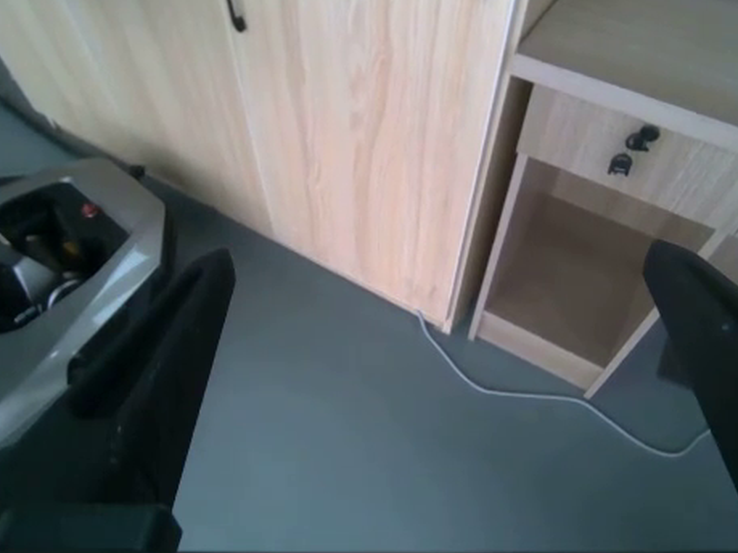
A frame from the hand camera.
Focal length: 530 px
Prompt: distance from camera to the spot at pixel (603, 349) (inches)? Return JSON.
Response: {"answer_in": 39}

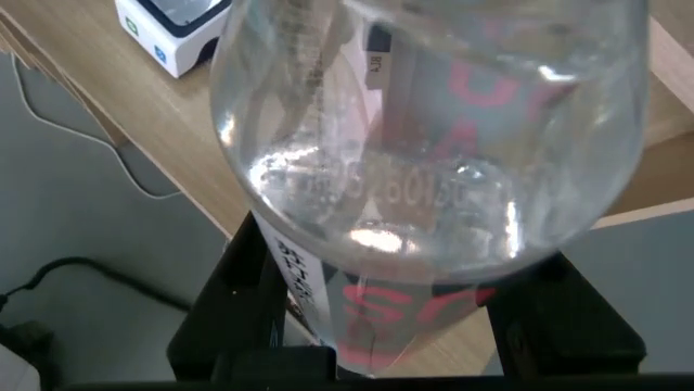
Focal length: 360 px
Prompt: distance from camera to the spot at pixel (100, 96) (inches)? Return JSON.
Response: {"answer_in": 15}

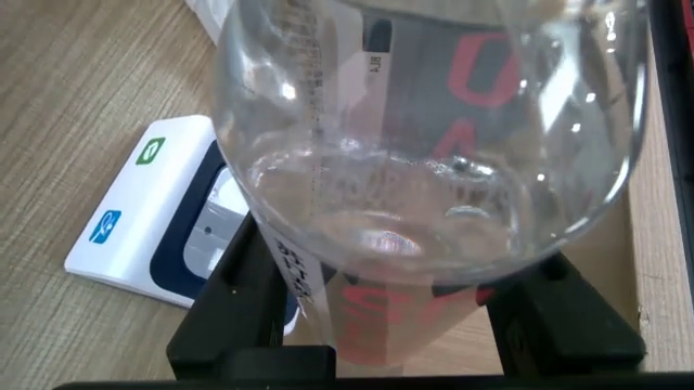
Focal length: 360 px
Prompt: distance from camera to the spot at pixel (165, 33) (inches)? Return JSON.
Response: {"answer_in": 8}

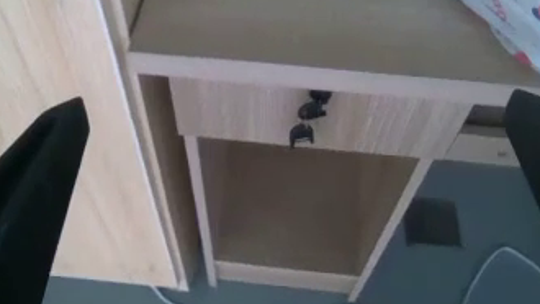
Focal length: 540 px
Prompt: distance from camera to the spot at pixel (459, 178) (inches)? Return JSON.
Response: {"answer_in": 47}

